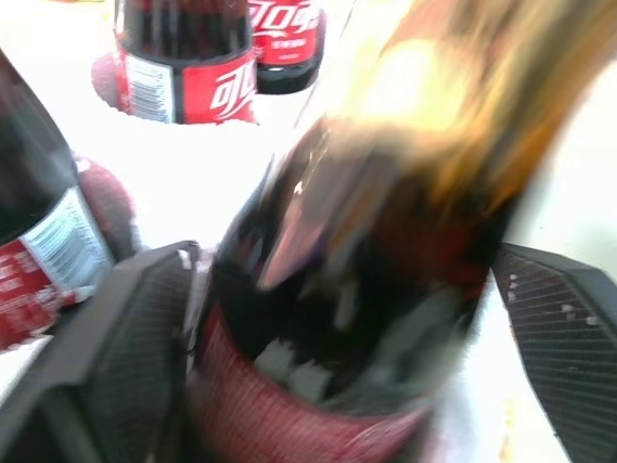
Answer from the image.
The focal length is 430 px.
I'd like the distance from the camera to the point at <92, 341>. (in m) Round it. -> 0.06 m
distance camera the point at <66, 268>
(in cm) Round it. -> 10 cm
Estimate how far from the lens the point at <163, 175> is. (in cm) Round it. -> 13 cm
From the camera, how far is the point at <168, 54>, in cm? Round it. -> 13 cm
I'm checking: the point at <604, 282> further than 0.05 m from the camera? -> Yes
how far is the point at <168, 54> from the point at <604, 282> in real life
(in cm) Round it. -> 13 cm
